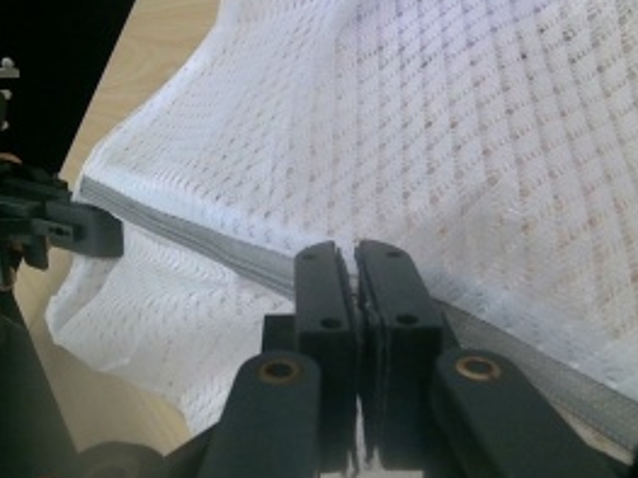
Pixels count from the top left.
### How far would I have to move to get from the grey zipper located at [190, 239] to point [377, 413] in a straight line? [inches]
5

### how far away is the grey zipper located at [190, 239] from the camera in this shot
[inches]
7

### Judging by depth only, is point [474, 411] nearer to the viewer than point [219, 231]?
Yes.

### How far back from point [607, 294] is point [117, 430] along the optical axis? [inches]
7

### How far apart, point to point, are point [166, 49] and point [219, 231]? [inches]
12

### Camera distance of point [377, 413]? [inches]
3

